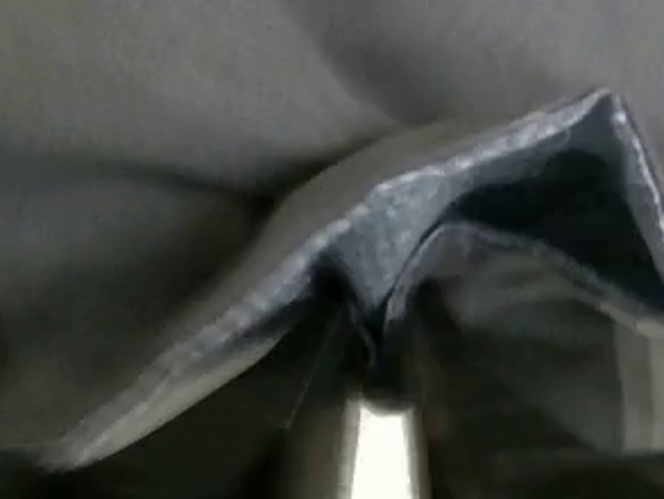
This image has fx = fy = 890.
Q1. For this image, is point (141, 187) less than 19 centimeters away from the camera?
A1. yes

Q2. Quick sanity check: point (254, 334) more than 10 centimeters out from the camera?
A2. yes

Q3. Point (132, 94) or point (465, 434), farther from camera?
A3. point (132, 94)

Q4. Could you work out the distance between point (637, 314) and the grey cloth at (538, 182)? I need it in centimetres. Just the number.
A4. 3.1

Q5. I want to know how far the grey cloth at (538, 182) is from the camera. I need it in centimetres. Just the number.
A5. 14.5

